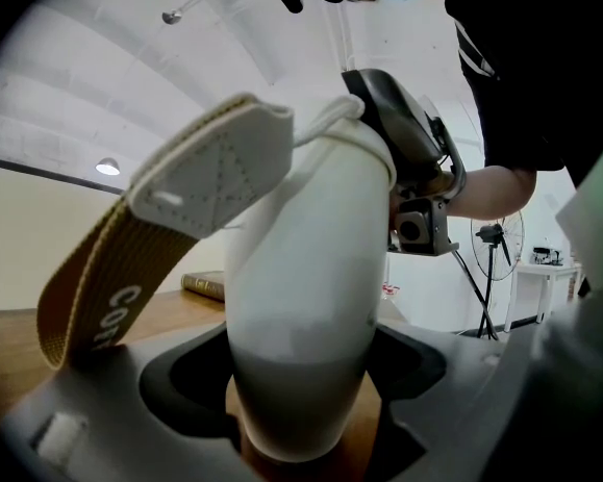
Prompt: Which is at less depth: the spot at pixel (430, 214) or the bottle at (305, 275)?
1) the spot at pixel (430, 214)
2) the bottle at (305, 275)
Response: 2)

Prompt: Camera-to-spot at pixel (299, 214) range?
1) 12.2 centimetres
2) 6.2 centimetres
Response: 2)

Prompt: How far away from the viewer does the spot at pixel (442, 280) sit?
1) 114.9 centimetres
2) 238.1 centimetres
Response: 1)

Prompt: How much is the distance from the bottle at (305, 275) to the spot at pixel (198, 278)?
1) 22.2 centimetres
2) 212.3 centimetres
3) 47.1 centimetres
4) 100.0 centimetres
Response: 3)

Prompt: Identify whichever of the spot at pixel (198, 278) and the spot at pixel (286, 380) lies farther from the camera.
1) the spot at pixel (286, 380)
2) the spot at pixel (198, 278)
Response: 2)

